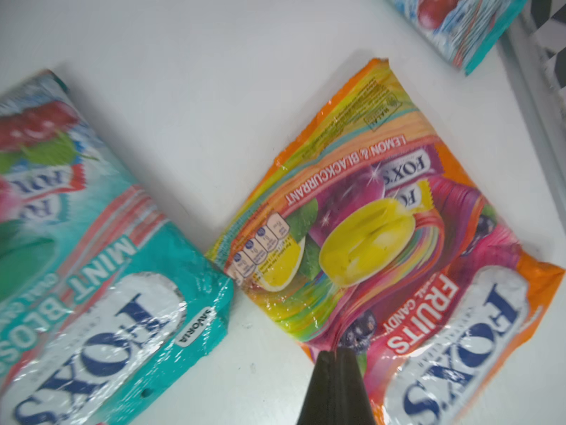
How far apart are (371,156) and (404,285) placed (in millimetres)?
61

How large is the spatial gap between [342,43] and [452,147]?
88 millimetres

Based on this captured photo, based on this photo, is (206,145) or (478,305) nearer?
(478,305)

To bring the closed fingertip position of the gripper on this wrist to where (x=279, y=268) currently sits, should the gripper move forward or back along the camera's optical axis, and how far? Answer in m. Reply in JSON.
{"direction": "forward", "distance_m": 0.027}

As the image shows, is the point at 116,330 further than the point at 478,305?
Yes

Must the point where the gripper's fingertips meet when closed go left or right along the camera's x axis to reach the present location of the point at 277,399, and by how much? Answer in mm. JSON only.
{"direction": "left", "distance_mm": 22}

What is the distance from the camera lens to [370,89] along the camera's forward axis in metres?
0.122

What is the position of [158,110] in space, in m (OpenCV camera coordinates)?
(-0.069, -0.054, 0.148)

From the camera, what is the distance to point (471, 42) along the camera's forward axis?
126mm

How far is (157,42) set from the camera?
0.150 m

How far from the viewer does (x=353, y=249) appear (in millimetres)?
109

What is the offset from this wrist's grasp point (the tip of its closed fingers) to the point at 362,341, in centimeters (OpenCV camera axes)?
(1.8, 0.2, 1.3)

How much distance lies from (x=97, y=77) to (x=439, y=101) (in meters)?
0.199

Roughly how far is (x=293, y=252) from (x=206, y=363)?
79 mm

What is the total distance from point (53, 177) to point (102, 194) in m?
0.023

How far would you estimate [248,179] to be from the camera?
14.0 cm

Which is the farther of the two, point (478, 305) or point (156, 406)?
point (156, 406)

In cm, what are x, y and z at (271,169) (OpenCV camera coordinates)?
(-0.5, -2.1, 13.3)

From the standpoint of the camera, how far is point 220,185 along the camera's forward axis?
141 mm

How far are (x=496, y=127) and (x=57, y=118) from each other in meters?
0.246

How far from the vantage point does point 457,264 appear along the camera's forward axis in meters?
0.102

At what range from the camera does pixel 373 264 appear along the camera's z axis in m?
0.107

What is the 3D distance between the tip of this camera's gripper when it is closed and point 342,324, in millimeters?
19

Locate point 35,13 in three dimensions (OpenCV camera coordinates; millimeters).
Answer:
(-134, -102, 157)

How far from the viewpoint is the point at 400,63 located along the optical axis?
13.6cm
